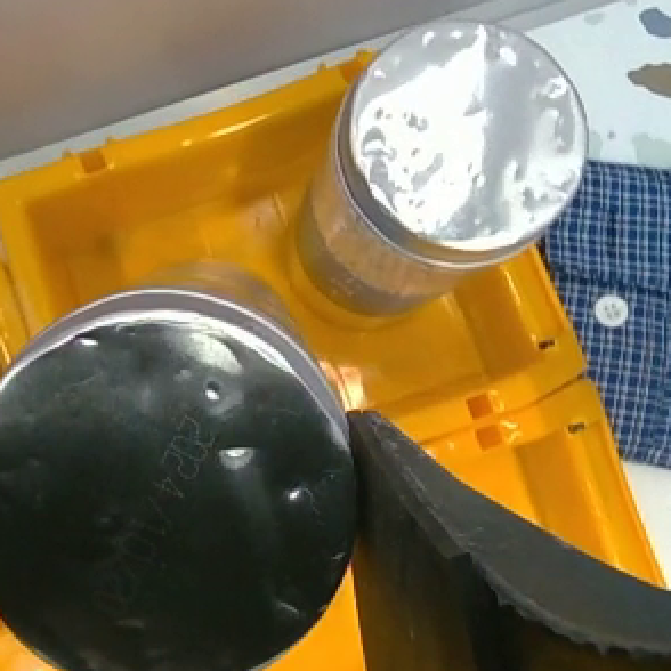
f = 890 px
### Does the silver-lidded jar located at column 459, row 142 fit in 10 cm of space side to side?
yes

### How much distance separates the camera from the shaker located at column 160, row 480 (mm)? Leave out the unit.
122

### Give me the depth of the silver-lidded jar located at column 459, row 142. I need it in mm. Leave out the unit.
205

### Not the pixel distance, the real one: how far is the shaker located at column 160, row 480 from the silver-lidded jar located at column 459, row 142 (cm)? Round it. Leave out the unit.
12

